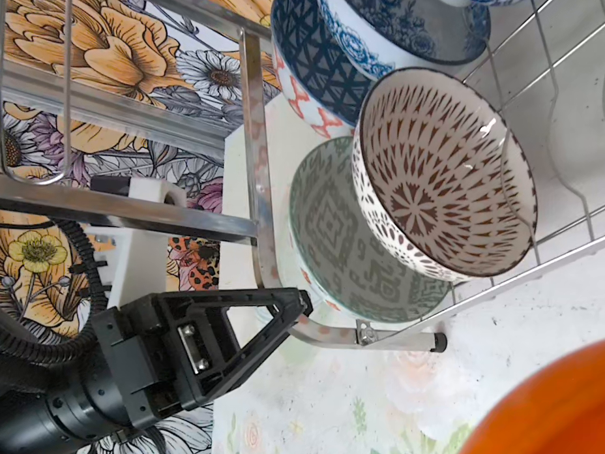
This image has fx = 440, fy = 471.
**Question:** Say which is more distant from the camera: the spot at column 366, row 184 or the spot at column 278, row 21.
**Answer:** spot at column 278, row 21

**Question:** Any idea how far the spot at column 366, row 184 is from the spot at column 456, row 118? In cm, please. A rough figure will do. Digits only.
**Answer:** 8

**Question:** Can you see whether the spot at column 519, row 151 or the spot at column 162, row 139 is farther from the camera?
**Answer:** spot at column 162, row 139

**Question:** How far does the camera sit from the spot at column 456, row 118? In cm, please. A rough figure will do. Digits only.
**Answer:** 25

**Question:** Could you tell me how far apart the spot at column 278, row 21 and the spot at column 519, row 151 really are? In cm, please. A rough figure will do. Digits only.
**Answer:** 17

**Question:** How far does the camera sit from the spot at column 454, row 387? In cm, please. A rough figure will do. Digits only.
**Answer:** 32

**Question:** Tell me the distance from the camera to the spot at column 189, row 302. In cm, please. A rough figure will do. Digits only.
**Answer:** 28

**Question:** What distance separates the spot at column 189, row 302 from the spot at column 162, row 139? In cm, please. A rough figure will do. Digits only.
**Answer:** 67

